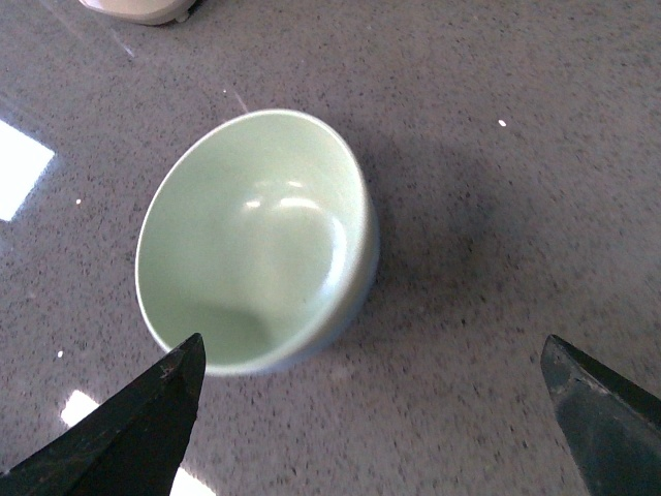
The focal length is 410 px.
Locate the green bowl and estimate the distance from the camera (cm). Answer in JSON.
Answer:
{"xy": [248, 238], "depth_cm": 27.5}

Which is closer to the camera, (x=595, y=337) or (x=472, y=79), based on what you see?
(x=595, y=337)

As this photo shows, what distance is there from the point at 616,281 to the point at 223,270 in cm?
22.7

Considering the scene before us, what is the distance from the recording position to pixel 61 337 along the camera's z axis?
0.31 meters

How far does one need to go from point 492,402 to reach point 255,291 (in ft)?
0.51

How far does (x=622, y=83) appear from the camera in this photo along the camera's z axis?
25.0 centimetres

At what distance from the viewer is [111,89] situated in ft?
1.26

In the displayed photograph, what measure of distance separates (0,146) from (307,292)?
367 mm

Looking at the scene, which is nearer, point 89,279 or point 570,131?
point 570,131

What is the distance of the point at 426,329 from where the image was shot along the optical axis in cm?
23.5

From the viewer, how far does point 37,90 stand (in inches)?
16.32

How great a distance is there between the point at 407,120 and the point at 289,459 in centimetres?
22.9

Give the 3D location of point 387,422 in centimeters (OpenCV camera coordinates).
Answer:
(3.1, 9.3, 22.5)

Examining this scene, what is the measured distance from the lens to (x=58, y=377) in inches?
11.64

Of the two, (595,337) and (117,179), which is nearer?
(595,337)

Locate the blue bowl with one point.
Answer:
(364, 271)

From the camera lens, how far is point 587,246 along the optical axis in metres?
0.23

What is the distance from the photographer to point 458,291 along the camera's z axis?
237mm

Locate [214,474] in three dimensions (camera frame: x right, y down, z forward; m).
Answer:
(-0.069, 0.132, 0.243)
